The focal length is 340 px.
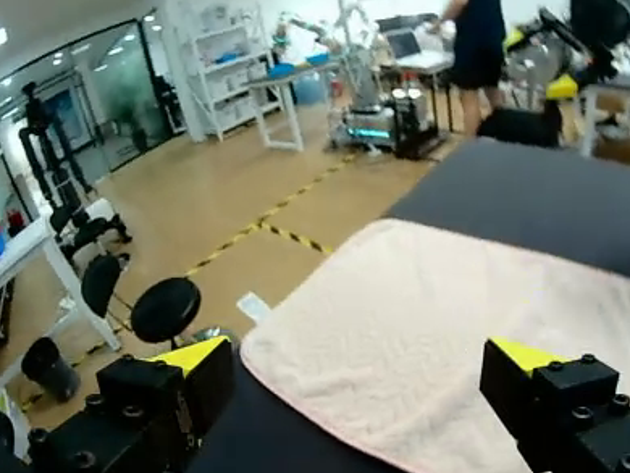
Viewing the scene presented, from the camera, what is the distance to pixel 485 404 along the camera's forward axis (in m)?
0.28

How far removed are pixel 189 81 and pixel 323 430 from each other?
361.1 centimetres

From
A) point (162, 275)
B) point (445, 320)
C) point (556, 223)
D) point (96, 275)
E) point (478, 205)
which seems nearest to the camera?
point (445, 320)

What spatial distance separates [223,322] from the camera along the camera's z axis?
4.665 ft

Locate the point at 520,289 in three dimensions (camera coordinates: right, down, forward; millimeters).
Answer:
(254, 71, 369)

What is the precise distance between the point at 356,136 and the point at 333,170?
378mm

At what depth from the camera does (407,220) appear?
0.56 m

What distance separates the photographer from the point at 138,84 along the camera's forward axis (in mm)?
3417

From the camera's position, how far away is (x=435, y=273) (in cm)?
43.8

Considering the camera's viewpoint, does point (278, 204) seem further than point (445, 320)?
Yes

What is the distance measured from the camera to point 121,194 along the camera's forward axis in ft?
9.82

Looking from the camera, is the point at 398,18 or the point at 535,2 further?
the point at 398,18

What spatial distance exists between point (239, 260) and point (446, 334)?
1.51 m

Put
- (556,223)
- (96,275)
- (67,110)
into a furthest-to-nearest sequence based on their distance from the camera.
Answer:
(67,110) > (96,275) > (556,223)

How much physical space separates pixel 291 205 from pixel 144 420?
205.2 centimetres

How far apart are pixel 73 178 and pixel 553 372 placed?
2.71 meters

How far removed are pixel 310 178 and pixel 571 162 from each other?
73.83 inches

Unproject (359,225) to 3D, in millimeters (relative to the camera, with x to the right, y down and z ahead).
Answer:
(233, -58, 1786)

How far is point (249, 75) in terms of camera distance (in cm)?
338.1

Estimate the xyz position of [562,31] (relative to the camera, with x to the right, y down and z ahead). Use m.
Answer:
(0.314, -0.263, 0.294)

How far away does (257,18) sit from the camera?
3111mm

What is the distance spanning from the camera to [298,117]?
11.779ft
